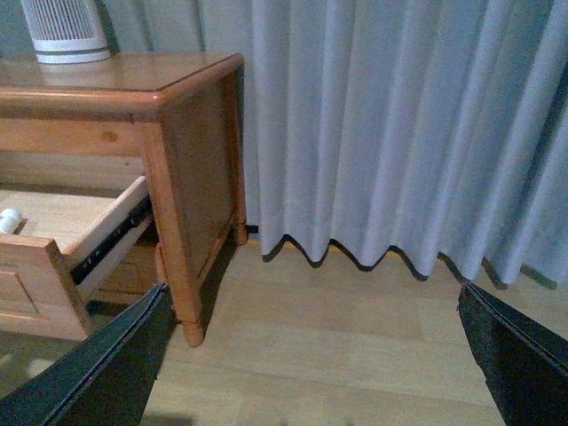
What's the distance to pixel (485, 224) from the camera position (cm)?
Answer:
Roughly 78.9 centimetres.
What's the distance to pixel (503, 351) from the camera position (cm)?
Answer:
Roughly 8.3 centimetres.
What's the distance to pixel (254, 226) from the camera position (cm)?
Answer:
Roughly 105.6 centimetres.
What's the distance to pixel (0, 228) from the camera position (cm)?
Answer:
Roughly 49.6 centimetres.
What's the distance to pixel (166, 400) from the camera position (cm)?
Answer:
Roughly 63.3 centimetres.
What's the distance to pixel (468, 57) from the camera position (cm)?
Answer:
Roughly 65.2 centimetres.
